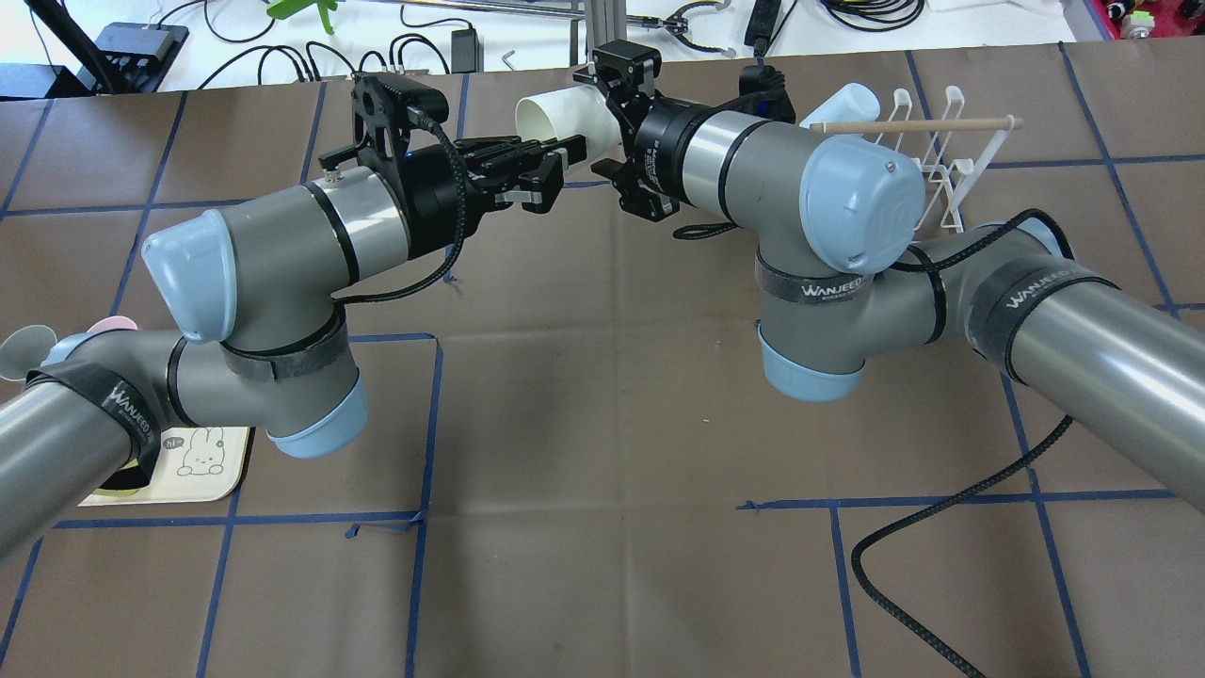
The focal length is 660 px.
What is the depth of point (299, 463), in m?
0.83
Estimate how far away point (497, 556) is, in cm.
77.3
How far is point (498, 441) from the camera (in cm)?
83.0
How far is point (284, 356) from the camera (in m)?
0.44
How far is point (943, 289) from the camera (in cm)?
45.4
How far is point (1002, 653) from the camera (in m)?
0.70
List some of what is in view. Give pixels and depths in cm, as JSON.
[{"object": "black power adapter", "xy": [467, 46], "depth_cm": 121.7}]
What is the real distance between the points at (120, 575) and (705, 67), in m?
1.08
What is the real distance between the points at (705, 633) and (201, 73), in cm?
128.3
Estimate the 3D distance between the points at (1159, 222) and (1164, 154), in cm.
12.1
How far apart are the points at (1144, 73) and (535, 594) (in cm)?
118.4
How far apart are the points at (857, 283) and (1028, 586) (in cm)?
52.8
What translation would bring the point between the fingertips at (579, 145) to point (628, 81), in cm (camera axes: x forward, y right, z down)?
-5.8, 4.1, -3.3
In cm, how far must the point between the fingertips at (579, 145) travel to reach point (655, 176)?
10.4
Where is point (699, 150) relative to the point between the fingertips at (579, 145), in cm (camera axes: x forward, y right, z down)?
-11.7, 8.9, 3.8
